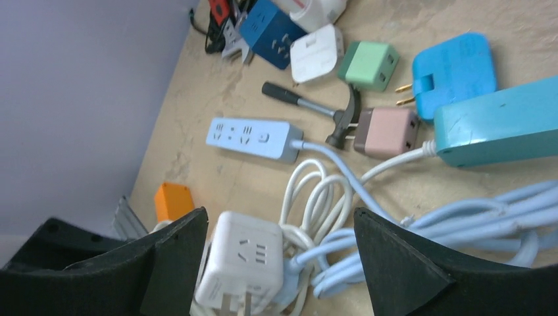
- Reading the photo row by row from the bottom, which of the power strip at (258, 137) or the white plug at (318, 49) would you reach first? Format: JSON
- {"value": "the power strip"}
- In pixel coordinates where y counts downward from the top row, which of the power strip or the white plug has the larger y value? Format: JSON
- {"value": "the power strip"}
